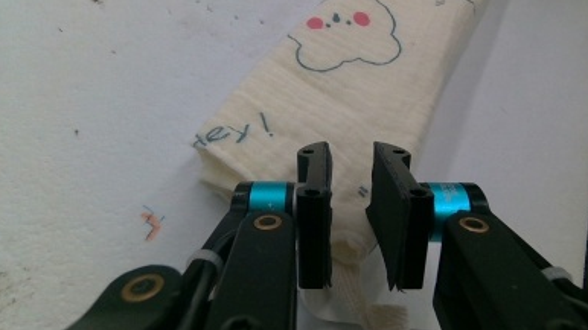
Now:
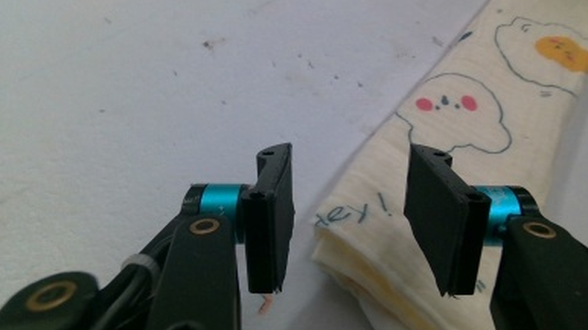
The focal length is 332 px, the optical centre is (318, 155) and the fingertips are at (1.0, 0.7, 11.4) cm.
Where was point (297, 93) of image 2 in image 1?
[194, 36]
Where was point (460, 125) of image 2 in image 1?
[350, 40]
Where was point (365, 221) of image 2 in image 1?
[243, 141]
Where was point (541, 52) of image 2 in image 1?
out of view
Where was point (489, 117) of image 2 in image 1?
[381, 31]
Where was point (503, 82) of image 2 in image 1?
out of view
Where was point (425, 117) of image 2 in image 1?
[315, 36]
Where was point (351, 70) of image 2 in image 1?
[252, 9]
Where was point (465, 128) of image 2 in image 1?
[355, 43]
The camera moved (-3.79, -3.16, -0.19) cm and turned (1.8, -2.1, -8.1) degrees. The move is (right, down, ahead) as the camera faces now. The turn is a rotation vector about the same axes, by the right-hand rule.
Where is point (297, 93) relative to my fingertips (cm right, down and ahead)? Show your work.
Match in image 1: (194, 36)
Lens distortion: small
Corrected for the turn = (194, 36) rotated by (-1.8, 2.1, 8.1) degrees = (226, 34)
Parallax in x = 226 − 297 = -71 px
Pixels from centre = 226 − 318 = -92 px
Depth = (focal length × move right − pixels from centre × move ahead) / parallax = (332 × (-3.79) − (-92) × (-0.19)) / (-71) = (-1258.28 − 17.48) / (-71) = -1275.76 / (-71) = 18.0 cm
Right of the camera = (x − centre x) × depth / focal length = (297 − 318) × 18.0 / 332 = -1.1 cm
Down from the camera = (y − centre y) × depth / focal length = (93 − 155) × 18.0 / 332 = -3.4 cm
Offset = (right, down, depth) − fingertips = (-1.1, -3.4, 18.0) − (1.0, 0.7, 11.4) = (-2.1, -4.1, 6.6) cm
Would the fingertips close on that exact spot? no
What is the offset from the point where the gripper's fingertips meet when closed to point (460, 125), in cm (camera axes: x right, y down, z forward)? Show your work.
Match in image 1: (350, 40)
Lens distortion: small
Corrected for the turn = (350, 40) rotated by (-1.8, 2.1, 8.1) degrees = (377, 57)
Parallax in x = 377 − 460 = -83 px
Pixels from centre = 377 − 318 = 59 px
Depth = (focal length × move right − pixels from centre × move ahead) / parallax = (332 × (-3.79) − 59 × (-0.19)) / (-83) = (-1258.28 − (-11.21)) / (-83) = -1247.07 / (-83) = 15.0 cm
Right of the camera = (x − centre x) × depth / focal length = (460 − 318) × 15.0 / 332 = 6.4 cm
Down from the camera = (y − centre y) × depth / focal length = (125 − 155) × 15.0 / 332 = -1.4 cm
Offset = (right, down, depth) − fingertips = (6.4, -1.4, 15.0) − (1.0, 0.7, 11.4) = (5.4, -2.1, 3.6) cm
Would the fingertips close on that exact spot? no
